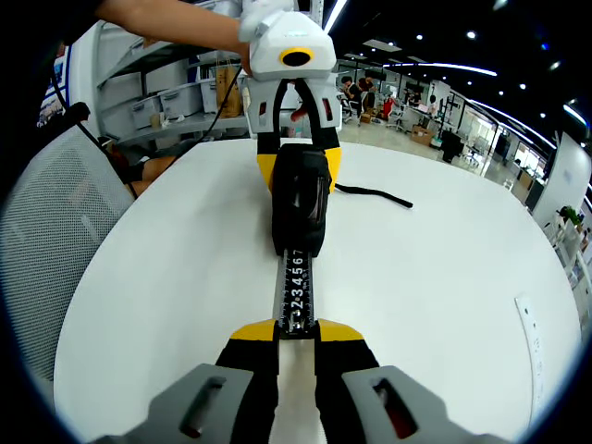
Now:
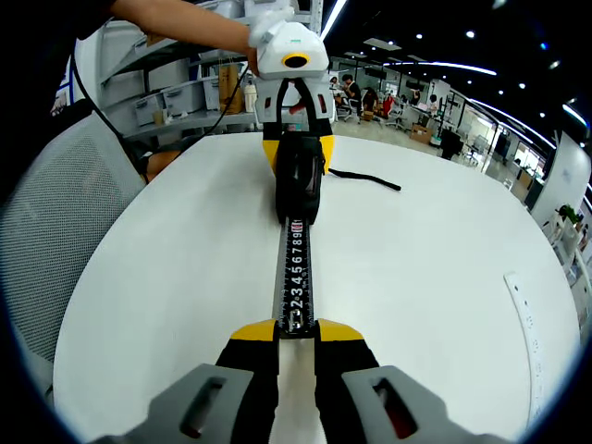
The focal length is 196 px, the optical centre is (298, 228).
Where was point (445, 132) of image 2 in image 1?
[445, 134]
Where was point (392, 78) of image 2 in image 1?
[392, 79]
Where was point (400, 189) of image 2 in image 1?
[411, 206]
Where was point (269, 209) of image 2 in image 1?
[267, 232]
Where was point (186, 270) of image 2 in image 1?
[176, 305]
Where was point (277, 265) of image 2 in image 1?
[276, 303]
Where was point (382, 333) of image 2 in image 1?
hidden
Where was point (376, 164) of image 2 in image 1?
[382, 173]
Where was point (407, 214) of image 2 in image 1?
[417, 233]
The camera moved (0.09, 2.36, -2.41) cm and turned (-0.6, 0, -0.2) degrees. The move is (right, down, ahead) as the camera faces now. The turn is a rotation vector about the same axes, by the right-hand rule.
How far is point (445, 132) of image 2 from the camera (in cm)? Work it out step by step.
Match in image 1: (445, 134)
Lens distortion: too large to triangulate
Estimated depth ≈ 293.9 cm
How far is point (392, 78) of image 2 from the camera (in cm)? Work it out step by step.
Match in image 1: (392, 79)
Lens distortion: too large to triangulate
Estimated depth ≈ 374.3 cm
